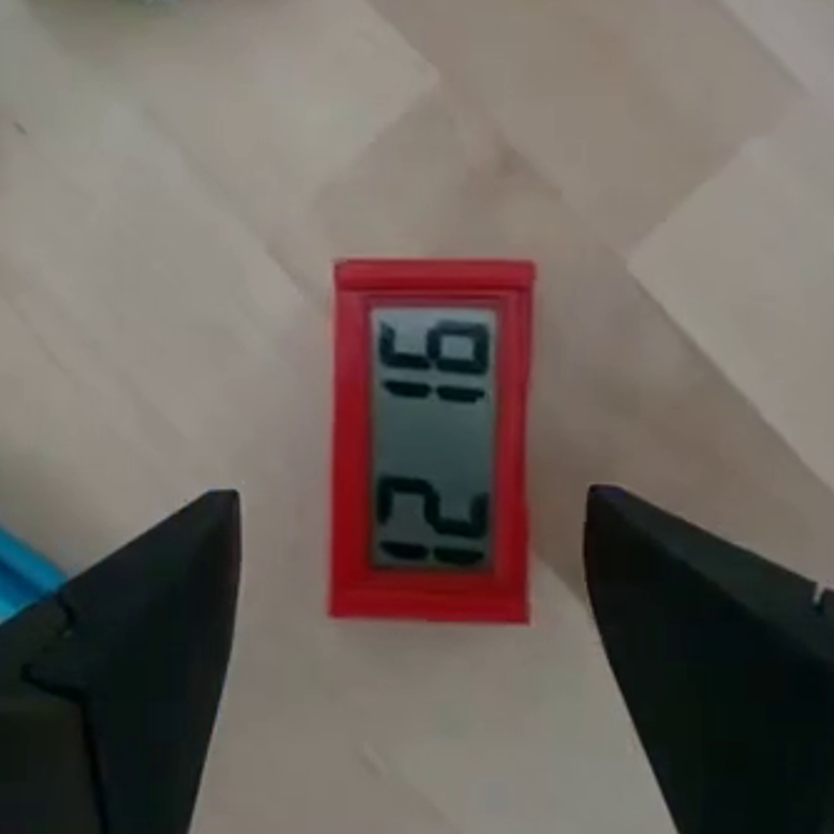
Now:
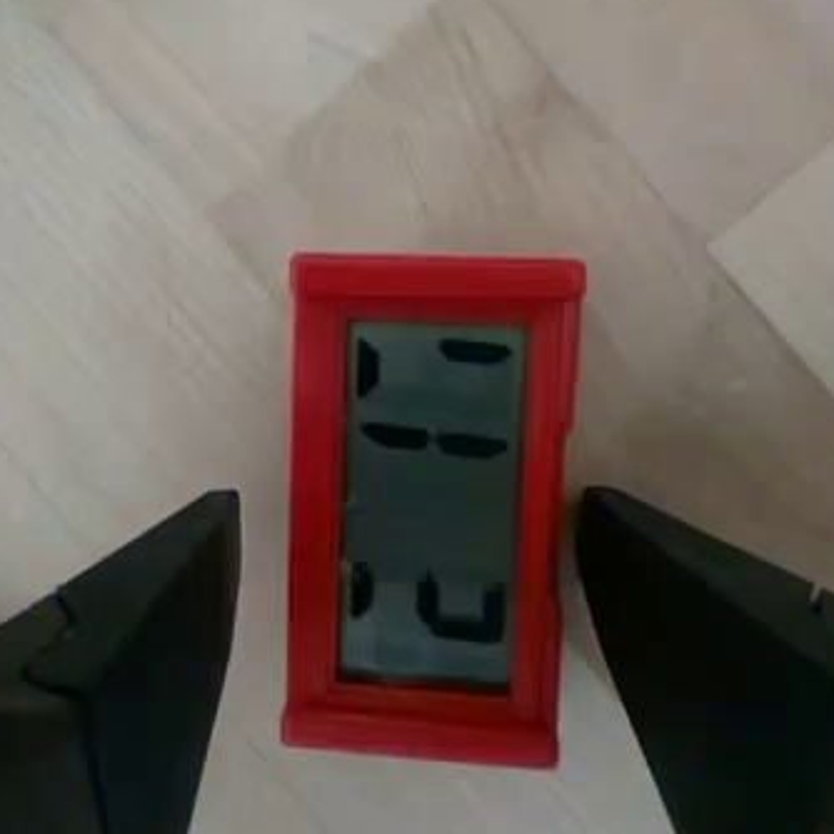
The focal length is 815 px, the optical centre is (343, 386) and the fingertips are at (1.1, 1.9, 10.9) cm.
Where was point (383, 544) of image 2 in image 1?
[398, 468]
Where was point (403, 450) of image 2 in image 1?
[412, 399]
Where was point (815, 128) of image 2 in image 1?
[687, 178]
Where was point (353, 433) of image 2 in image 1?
[376, 387]
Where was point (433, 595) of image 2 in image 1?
[435, 504]
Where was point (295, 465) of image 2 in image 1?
[336, 411]
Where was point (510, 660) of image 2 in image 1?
[492, 548]
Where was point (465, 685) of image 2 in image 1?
[460, 567]
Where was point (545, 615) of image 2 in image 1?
[516, 515]
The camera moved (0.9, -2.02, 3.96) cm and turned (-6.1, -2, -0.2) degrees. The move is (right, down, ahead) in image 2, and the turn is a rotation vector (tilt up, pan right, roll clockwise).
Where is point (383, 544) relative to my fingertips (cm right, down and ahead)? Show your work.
Same point in image 1: (398, 468)
Lens distortion: small
Without the rotation = (398, 468) rotated by (6.1, 2, 0.2) degrees = (426, 381)
Disparity in y = 381 - 544 = -163 px
Pixels from centre = 381 - 386 = -5 px
Depth = (focal length × move down - pixels from centre × move ahead) / disparity = (815 × (-2.02) - (-5) × 3.96) / (-163) = (-1646.3 - (-19.8)) / (-163) = -1626.5 / (-163) = 10.0 cm
Right of the camera = (x - centre x) × depth / focal length = (383 - 343) × 10.0 / 815 = 0.5 cm
Down from the camera = (y - centre y) × depth / focal length = (544 - 386) × 10.0 / 815 = 1.9 cm
From the fingertips = (right, down, depth) - fingertips = (0.5, 1.9, 10.0) - (1.1, 1.9, 10.9) = (-0.6, 0.0, -0.9) cm
Would closing now pinch that exact spot? yes
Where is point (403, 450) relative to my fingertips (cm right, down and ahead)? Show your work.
Same point in image 1: (412, 399)
Lens distortion: small
Without the rotation = (412, 399) rotated by (6.1, 2, 0.2) degrees = (441, 312)
Disparity in y = 312 - 450 = -138 px
Pixels from centre = 312 - 386 = -74 px
Depth = (focal length × move down - pixels from centre × move ahead) / disparity = (815 × (-2.02) - (-74) × 3.96) / (-138) = (-1646.3 - (-293.04)) / (-138) = -1353.26 / (-138) = 9.8 cm
Right of the camera = (x - centre x) × depth / focal length = (403 - 343) × 9.8 / 815 = 0.7 cm
Down from the camera = (y - centre y) × depth / focal length = (450 - 386) × 9.8 / 815 = 0.8 cm
From the fingertips = (right, down, depth) - fingertips = (0.7, 0.8, 9.8) - (1.1, 1.9, 10.9) = (-0.4, -1.1, -1.1) cm
Would closing now pinch that exact spot? maybe
